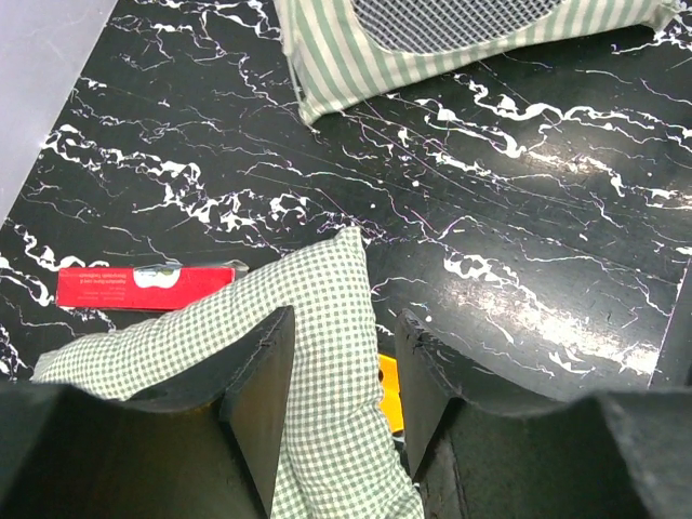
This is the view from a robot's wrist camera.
### What distance separates the checked cushion at [324, 293] from the camera? Use a full sentence.
The distance from the camera to the checked cushion at [324, 293] is 0.32 meters.

### Distance from camera to the point at [580, 223]: does it exceed 0.2 meters? True or false?
True

### Where along the depth axis is the point at [217, 471], counting from the camera? Use a full sentence.
The point at [217, 471] appears at a camera distance of 0.06 meters.

### How far from the camera would you say the point at [346, 436] is? Use a full sentence.
The point at [346, 436] has a depth from the camera of 0.30 meters.

